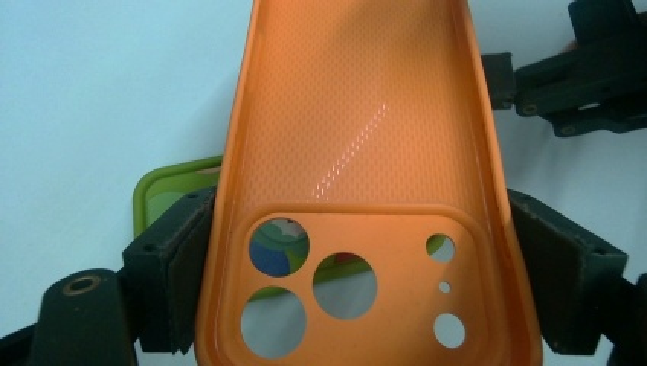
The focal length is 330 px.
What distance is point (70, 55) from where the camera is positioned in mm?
214

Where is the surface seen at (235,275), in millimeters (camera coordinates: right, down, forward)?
(-20, 22, 76)

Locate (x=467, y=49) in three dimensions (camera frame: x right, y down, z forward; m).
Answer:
(0.043, -0.039, 0.096)

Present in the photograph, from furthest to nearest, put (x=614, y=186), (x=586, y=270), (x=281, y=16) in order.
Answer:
(x=614, y=186) → (x=281, y=16) → (x=586, y=270)

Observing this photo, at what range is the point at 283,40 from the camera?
0.106 metres

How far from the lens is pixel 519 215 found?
0.075 metres

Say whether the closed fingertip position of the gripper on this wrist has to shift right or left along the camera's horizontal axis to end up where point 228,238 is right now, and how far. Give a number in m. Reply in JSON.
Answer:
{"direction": "left", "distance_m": 0.033}

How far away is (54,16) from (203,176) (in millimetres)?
175

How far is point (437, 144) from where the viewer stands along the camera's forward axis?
0.290ft

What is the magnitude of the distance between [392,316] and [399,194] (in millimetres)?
29

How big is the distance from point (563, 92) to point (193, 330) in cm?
14.1

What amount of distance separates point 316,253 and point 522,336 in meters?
0.046

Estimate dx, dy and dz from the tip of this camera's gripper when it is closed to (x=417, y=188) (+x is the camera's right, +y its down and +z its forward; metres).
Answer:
(0.014, -0.005, -0.029)

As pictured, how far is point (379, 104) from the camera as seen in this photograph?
94mm

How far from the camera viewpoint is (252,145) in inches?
3.56

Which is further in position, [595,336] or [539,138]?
[539,138]

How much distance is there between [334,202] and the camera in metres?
0.083

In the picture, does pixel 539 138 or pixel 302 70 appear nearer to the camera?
pixel 302 70

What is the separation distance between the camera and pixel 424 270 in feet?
0.247

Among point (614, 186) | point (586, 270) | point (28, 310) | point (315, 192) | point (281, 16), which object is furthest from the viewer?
point (614, 186)

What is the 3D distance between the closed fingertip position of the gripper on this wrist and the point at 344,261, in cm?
5.3

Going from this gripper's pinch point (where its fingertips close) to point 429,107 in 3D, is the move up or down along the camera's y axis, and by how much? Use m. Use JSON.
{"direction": "up", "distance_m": 0.028}

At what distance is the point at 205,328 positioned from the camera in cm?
6.8

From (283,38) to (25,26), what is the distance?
230 millimetres

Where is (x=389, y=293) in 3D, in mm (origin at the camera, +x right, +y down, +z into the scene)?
(15, 25, 73)

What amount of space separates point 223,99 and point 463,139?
0.507 ft

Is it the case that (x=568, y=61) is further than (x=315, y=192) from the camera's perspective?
Yes
